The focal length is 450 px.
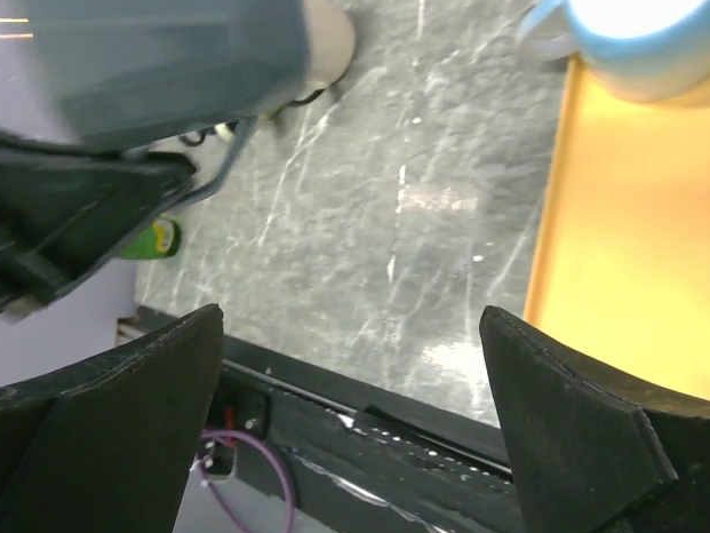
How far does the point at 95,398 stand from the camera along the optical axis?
82 mm

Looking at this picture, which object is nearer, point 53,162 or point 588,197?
point 53,162

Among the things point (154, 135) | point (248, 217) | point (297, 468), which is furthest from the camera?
point (248, 217)

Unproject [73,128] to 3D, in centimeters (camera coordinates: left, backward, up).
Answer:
(11.6, -18.7, 5.7)

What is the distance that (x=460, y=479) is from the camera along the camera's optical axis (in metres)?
0.374

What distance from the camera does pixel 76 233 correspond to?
220 mm

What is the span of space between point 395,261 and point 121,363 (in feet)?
1.118

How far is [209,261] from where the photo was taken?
0.614 metres

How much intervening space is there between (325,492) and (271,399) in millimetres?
119

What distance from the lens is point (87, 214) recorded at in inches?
8.66

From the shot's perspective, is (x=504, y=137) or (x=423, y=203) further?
(x=423, y=203)

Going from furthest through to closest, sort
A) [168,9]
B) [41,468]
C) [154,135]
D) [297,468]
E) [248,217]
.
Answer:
[248,217] → [297,468] → [154,135] → [168,9] → [41,468]

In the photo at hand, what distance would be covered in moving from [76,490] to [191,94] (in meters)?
0.163

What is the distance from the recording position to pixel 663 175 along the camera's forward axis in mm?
289

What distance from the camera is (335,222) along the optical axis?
18.63 inches

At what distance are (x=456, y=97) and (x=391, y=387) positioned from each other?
10.59 inches

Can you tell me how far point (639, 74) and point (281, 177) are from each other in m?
0.372

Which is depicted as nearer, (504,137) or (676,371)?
(676,371)

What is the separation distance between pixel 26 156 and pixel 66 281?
60 millimetres

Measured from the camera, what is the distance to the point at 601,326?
309mm

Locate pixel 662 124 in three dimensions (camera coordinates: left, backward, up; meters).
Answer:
(-0.205, -0.290, 0.095)

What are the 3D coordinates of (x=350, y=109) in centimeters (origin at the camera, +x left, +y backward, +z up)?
(0.5, -46.5, 16.3)

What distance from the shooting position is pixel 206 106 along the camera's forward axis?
200mm
